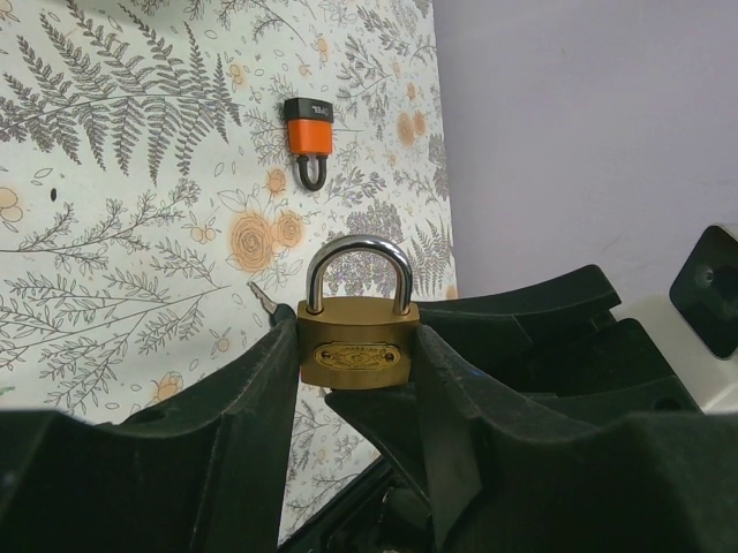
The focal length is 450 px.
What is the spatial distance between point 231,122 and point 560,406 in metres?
0.277

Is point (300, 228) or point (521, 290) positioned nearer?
point (521, 290)

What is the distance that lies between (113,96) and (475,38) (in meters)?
0.517

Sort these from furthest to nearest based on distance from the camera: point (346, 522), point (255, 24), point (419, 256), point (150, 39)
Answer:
point (419, 256) → point (346, 522) → point (255, 24) → point (150, 39)

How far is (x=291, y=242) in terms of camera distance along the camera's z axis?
1.206 feet

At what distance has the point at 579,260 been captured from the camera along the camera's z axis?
58.7 cm

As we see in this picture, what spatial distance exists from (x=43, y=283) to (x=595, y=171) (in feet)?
1.906

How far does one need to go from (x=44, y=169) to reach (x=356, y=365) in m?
0.194

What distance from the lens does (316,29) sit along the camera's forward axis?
0.399 metres

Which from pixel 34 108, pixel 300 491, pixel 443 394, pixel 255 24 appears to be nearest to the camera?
pixel 443 394

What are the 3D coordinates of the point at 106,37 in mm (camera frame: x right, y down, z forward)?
(-141, -135, 248)

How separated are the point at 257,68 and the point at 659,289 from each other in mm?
515

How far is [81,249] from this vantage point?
23.6cm

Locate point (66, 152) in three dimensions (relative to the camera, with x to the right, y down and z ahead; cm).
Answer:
(-15.1, -6.6, 23.0)

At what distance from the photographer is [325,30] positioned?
1.344 ft

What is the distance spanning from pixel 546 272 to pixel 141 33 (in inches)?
20.96

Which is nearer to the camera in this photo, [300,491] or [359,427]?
[359,427]

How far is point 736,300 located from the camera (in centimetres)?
16.8

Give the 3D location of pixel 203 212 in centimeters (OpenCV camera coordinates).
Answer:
(-10.4, -4.5, 29.9)

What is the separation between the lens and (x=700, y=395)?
16.8 centimetres

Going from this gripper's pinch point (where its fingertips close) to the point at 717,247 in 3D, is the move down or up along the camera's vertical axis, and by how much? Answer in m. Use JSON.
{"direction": "up", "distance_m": 0.031}

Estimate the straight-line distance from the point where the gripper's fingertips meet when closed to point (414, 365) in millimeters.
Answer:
21

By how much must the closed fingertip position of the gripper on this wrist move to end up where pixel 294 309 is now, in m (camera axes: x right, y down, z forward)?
(-0.052, 0.005, 0.220)

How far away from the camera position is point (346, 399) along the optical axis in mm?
154

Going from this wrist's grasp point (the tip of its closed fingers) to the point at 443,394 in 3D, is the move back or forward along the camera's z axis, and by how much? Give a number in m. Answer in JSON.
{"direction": "back", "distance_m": 0.050}

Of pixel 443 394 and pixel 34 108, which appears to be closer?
pixel 443 394

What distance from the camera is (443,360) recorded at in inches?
4.33
